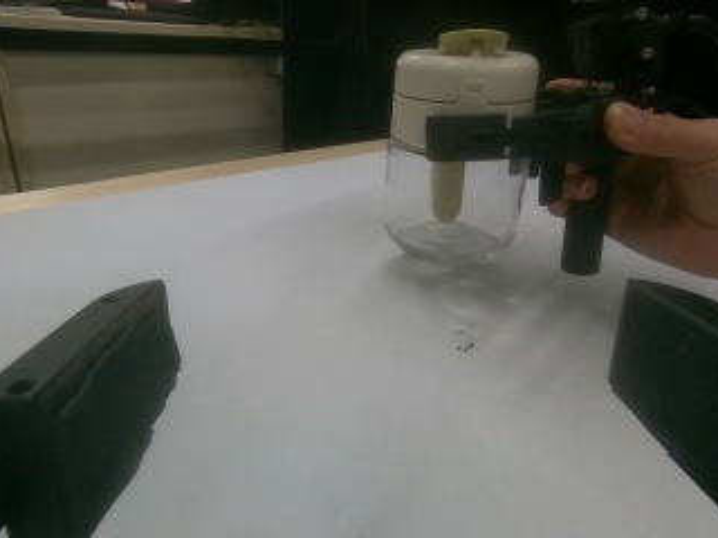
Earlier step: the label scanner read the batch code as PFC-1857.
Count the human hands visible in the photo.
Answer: There is one human hand visible.
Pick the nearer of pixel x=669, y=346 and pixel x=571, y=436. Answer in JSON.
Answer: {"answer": "pixel x=669, y=346"}
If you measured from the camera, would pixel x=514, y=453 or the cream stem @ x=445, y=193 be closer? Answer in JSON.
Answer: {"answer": "pixel x=514, y=453"}
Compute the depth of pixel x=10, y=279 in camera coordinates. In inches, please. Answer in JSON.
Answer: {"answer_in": 10.7}
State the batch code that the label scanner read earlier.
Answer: The batch code was PFC-1857.
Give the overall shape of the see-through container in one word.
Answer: Cylindrical
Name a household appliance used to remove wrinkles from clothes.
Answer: An iron is used to remove wrinkles from clothes.
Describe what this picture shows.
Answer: A hand holds a black tool against a clear jar with a cream lid on a white tabletop, with dark gripper jaws in the foreground.
